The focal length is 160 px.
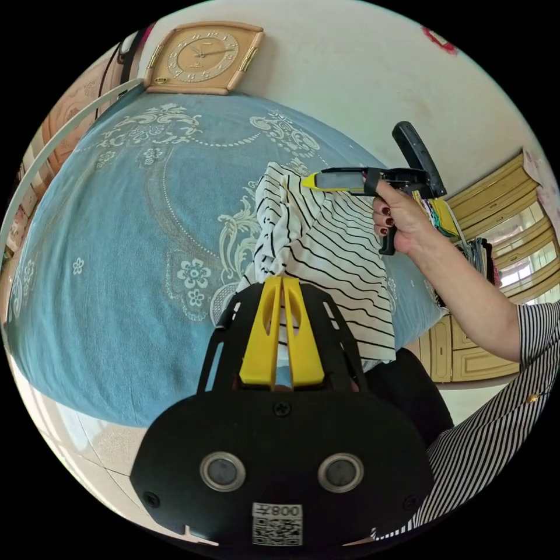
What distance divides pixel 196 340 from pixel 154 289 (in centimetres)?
8.3

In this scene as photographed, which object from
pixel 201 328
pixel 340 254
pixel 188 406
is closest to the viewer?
pixel 188 406

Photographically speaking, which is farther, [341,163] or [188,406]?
[341,163]

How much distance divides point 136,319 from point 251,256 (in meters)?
0.18

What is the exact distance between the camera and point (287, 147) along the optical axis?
0.38m

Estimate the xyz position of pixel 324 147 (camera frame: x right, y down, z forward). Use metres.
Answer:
(0.161, -0.525, 0.484)

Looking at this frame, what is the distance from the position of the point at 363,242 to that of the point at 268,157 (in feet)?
1.03

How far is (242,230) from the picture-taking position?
24.6cm

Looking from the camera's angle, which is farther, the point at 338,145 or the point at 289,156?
the point at 338,145

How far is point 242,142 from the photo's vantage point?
0.31 metres

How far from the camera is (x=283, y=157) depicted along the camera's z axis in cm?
35.8

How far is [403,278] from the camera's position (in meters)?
0.45

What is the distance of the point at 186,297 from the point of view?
18.4 centimetres

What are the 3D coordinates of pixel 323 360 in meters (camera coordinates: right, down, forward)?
(0.018, 0.034, 0.068)

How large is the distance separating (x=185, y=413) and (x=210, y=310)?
6.40 inches

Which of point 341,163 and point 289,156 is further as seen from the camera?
point 341,163

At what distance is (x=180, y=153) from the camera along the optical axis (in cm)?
23.1

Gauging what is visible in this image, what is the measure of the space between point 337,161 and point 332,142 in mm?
175

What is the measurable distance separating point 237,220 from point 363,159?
0.84 metres

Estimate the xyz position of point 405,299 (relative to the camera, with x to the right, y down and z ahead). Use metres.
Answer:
(0.374, 0.044, 0.416)

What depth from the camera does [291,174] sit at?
1.026 ft

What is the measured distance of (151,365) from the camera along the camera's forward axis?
5.61 inches

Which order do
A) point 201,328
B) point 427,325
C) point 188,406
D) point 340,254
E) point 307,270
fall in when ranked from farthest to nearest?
point 427,325
point 340,254
point 307,270
point 201,328
point 188,406
